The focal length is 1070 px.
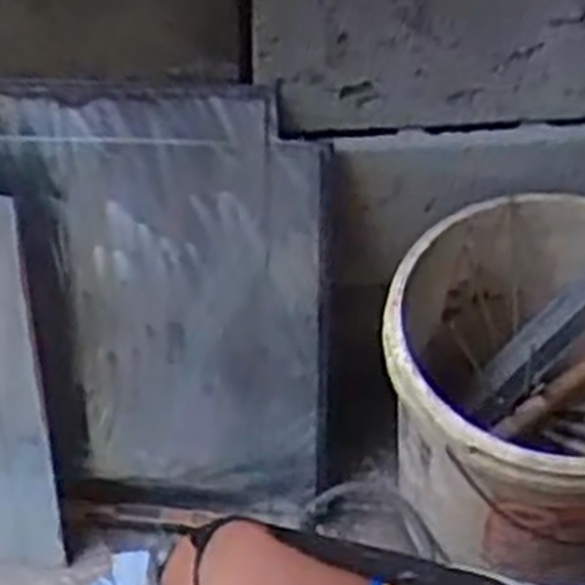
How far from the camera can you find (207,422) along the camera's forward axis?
1.22m

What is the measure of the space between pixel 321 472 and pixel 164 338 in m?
0.25

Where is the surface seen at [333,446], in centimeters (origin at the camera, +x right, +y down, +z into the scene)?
(4.7, 17.9, 123.8)

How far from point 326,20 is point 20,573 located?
69.8cm

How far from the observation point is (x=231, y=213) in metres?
1.05

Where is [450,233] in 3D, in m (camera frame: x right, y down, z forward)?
(0.156, -0.058, 1.060)

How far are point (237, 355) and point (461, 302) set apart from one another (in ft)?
0.81

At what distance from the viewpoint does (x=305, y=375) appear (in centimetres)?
118.3

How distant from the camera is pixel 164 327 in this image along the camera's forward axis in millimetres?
1127

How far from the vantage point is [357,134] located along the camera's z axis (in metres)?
1.05

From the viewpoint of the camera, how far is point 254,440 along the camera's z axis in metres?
1.24

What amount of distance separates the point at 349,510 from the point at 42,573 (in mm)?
356

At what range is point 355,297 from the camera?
1.20m

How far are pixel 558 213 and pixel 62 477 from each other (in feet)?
2.04

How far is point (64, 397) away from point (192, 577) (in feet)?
2.01

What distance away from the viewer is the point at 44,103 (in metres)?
1.00

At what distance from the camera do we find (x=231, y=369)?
3.834 ft

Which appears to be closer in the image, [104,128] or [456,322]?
[104,128]

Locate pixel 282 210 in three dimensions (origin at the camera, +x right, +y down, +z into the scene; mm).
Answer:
(-10, -80, 1053)

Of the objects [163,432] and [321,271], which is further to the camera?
[163,432]
